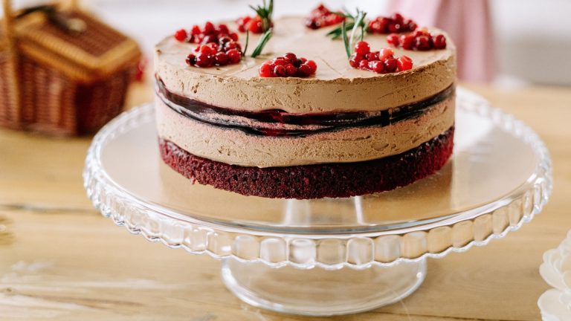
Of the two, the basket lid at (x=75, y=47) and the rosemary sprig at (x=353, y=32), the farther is the basket lid.
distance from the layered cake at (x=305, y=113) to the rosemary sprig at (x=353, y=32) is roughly 4in
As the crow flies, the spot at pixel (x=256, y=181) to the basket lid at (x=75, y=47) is 15in.
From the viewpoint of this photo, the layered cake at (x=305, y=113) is 27in away.
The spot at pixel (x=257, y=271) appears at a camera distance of 31in.
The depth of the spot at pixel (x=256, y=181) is 29in.
